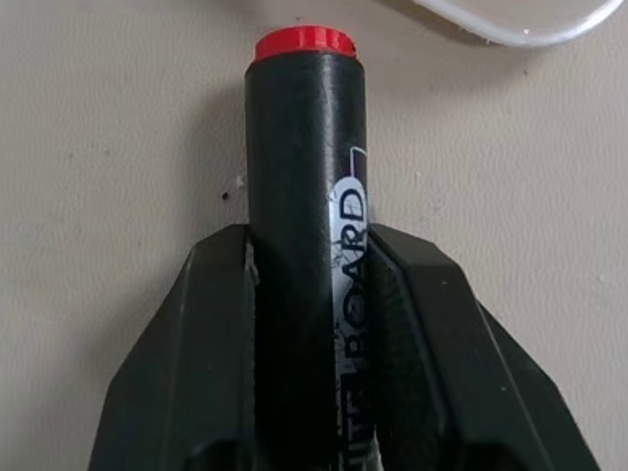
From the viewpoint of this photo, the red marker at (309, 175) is 0.09 m away.
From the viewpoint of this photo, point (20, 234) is 0.10 m away.
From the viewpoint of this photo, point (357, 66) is 0.10 m away.
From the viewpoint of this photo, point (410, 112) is 0.11 m away.
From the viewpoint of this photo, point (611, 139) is 0.11 m away.
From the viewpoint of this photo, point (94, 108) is 0.11 m away.
